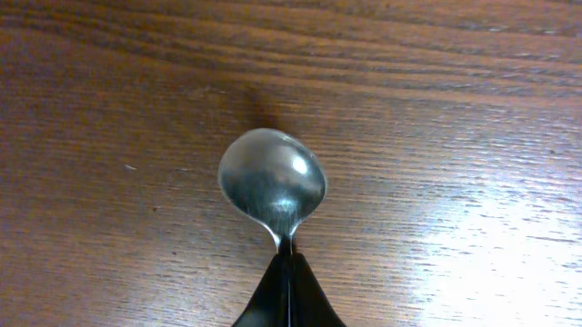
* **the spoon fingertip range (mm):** 34
